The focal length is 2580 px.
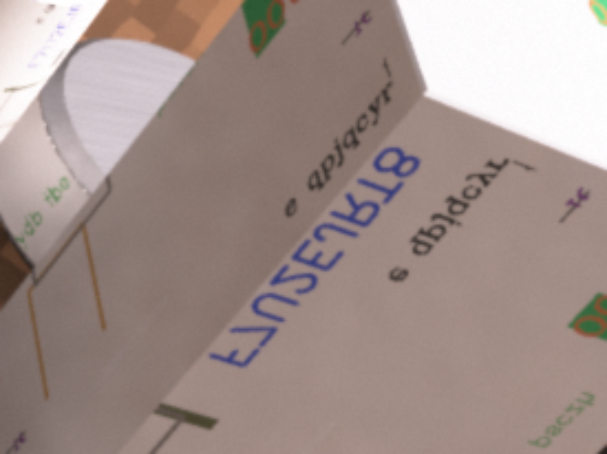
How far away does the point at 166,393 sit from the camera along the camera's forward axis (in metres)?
0.486

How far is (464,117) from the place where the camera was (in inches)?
17.71

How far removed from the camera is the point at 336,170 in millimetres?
460

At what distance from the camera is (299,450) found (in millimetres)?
505

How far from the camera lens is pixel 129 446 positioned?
1.620 feet

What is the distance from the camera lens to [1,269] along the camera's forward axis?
633 millimetres

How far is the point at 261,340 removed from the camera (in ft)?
1.575
